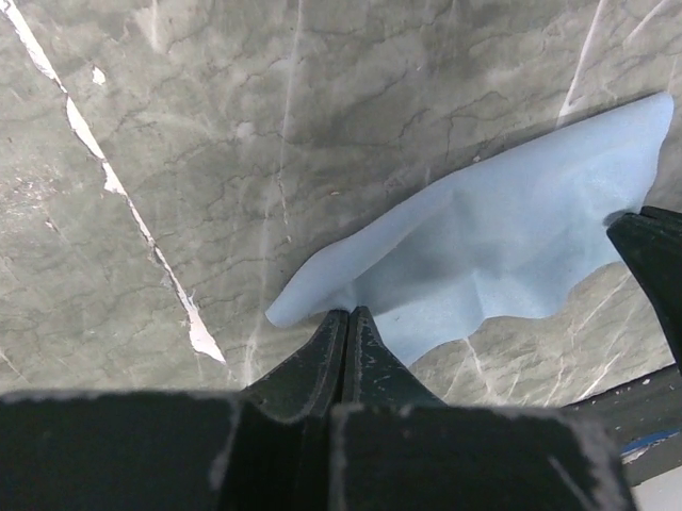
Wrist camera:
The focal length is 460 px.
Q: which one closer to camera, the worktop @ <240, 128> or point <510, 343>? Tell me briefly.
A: Closer: the worktop @ <240, 128>
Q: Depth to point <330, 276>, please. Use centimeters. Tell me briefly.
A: About 14.0 centimetres.
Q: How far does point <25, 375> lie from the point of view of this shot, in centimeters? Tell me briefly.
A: About 13.8 centimetres from the camera.
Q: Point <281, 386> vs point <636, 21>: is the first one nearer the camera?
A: Yes
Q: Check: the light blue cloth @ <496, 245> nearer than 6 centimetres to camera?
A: No
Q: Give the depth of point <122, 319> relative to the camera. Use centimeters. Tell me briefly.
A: I'd estimate 13.5 centimetres.
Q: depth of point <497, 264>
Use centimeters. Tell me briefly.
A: It's roughly 15.1 centimetres from the lens.
